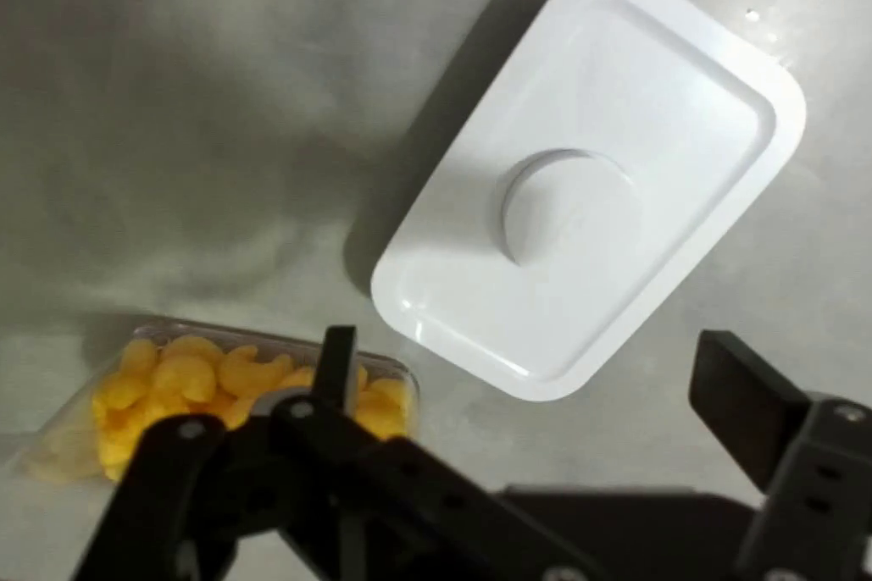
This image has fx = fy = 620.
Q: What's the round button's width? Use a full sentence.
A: From the image, the width of the round button is estimated at 5.2 cm.
